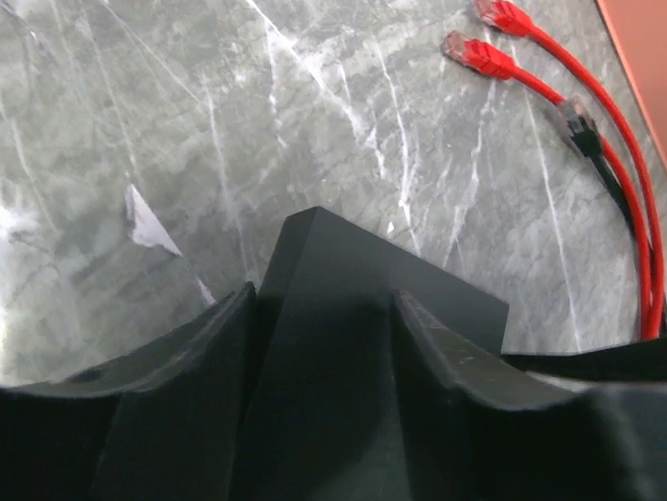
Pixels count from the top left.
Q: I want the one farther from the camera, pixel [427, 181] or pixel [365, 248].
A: Pixel [427, 181]
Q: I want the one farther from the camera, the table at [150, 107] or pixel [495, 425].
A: The table at [150, 107]
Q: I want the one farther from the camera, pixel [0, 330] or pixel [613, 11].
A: Pixel [613, 11]
